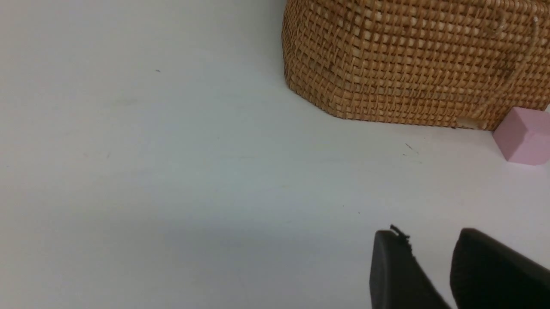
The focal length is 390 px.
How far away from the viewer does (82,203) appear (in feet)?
0.76

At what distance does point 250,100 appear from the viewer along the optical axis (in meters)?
0.33

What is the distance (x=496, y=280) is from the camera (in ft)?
0.32

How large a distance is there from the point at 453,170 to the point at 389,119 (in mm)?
67

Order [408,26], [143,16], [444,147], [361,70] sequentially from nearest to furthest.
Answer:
[408,26]
[361,70]
[444,147]
[143,16]

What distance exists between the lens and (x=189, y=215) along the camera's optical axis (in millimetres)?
240

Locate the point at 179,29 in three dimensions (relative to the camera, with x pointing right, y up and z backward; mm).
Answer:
(-97, 130, -389)

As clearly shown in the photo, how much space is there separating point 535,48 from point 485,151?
90 mm

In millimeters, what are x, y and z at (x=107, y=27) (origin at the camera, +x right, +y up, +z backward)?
(-160, 125, -368)

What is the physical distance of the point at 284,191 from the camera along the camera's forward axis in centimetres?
26.7

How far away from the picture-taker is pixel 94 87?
30.6cm

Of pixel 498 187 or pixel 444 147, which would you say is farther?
pixel 444 147

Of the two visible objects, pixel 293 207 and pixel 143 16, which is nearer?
pixel 293 207

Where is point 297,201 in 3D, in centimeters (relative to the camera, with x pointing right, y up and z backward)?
(1.3, -2.9, -26.3)

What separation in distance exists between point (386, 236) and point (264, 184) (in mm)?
165

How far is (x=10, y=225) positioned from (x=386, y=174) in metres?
0.25

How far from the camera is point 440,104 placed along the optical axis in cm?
33.0

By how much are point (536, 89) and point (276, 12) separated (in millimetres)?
277

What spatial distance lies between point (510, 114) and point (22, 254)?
0.37 metres

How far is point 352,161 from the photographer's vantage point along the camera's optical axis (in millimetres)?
300

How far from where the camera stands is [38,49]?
326 mm

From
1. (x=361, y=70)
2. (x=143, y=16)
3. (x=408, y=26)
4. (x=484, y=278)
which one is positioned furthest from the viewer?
(x=143, y=16)

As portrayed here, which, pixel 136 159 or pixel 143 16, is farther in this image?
pixel 143 16
